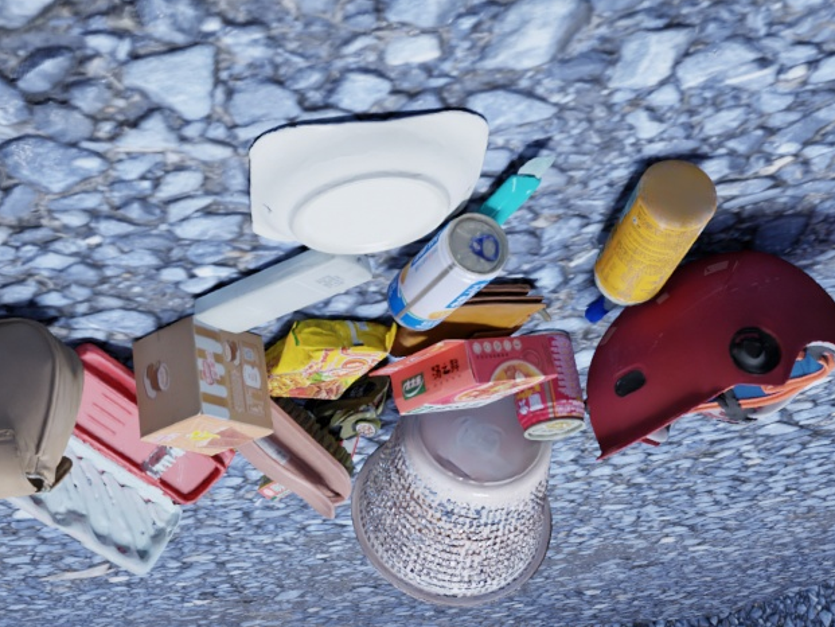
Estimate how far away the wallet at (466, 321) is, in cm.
111.4
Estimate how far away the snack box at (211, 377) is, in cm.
108.7
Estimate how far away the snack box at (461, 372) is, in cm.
112.7
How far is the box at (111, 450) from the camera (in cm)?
112.0
